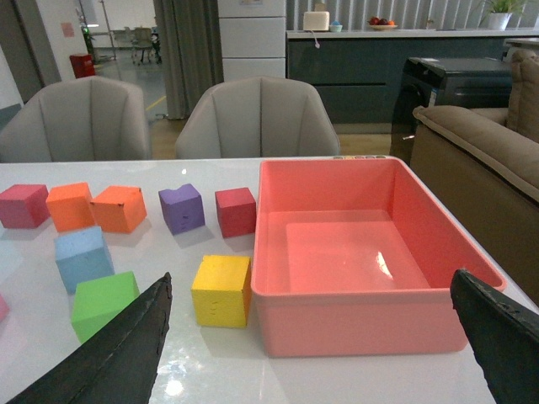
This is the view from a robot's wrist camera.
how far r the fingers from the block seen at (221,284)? Approx. 29.9 cm
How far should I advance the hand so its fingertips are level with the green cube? Approx. 18.8 cm
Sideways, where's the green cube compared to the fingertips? 19.3 cm left
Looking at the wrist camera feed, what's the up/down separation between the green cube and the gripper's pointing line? 20.1 cm down
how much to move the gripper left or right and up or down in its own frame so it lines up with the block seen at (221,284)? 6.4 cm left, then 20.1 cm down
